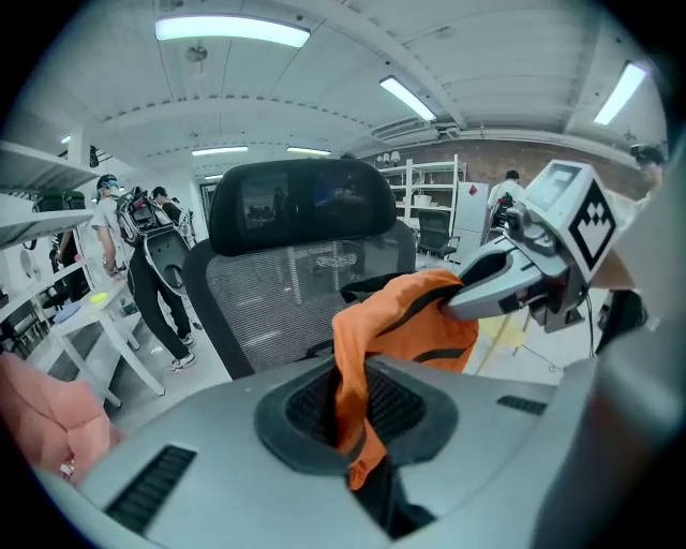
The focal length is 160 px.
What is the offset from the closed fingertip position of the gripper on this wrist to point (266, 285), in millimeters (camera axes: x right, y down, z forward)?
(-170, -27, 200)

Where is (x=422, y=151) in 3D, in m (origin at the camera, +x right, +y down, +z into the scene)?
(1.803, -2.841, 3.058)

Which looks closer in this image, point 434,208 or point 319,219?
point 319,219

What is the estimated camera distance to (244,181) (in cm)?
23.5

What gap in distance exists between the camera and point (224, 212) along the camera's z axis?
0.218 metres

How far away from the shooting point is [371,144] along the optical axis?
3743mm

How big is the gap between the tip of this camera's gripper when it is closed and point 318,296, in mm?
262

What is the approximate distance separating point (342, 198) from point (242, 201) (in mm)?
190

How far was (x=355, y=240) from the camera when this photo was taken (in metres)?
0.378

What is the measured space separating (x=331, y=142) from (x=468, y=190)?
371.9 cm

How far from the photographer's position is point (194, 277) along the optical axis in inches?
9.36

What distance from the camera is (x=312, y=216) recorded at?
0.314 metres

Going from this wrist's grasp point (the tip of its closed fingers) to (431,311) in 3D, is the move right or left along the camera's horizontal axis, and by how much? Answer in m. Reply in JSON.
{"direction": "right", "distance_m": 0.082}

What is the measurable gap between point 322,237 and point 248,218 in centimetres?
15.1

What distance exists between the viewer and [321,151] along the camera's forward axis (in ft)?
12.195

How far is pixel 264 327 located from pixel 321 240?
22.1 centimetres

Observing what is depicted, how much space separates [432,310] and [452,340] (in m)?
0.050

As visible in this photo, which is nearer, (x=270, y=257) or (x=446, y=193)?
(x=270, y=257)

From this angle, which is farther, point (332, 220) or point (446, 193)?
point (446, 193)

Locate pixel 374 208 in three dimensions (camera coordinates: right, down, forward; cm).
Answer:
(6.0, -13.4, 32.1)

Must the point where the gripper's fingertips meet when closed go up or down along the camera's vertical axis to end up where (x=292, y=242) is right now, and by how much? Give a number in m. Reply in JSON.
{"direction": "up", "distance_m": 0.115}

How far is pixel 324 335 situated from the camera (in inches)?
14.73

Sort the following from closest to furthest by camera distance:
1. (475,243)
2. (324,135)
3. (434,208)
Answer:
(475,243) < (434,208) < (324,135)

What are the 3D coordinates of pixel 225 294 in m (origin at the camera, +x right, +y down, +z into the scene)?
(-0.229, 0.041, 0.266)

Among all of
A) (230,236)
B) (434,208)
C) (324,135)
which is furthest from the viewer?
(324,135)

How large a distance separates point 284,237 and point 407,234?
30.6cm

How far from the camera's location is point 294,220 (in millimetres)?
303
